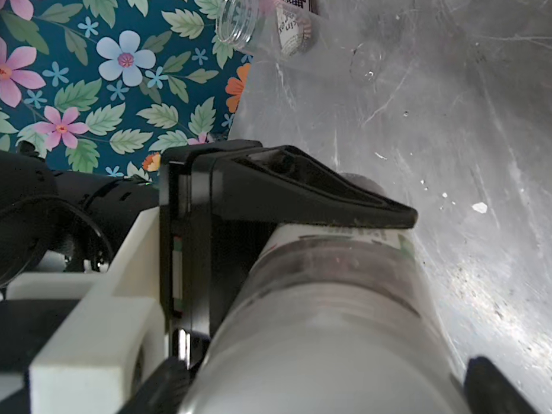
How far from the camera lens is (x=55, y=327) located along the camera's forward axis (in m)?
0.12

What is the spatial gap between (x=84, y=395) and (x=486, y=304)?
31.2 cm

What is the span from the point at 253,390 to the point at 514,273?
300mm

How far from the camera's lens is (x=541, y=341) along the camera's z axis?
0.952 feet

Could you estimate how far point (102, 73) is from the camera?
0.67 m

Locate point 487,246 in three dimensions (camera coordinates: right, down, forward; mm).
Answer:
(178, 29, 324)

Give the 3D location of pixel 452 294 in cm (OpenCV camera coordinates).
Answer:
(15.8, 7.1, 35.2)

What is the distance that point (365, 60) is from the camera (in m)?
0.45

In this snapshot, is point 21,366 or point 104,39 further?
point 104,39

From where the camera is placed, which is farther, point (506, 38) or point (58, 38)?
point (58, 38)

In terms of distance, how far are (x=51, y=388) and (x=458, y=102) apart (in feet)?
1.16

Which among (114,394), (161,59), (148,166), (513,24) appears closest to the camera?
(114,394)

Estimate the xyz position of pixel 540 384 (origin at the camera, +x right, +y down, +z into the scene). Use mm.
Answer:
(195, 120, 292)

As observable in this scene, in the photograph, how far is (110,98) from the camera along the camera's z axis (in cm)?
69.1

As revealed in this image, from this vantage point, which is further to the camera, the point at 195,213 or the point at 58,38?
the point at 58,38

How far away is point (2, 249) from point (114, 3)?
1.818ft

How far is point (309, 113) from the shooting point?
1.751 feet

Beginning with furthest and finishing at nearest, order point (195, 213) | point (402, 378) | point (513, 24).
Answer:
point (513, 24)
point (195, 213)
point (402, 378)

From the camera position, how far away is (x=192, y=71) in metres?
0.72

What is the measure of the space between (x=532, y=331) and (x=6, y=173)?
0.35m

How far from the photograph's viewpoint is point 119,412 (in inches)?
3.27

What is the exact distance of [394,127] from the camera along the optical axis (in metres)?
0.41

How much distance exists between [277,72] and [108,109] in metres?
0.31
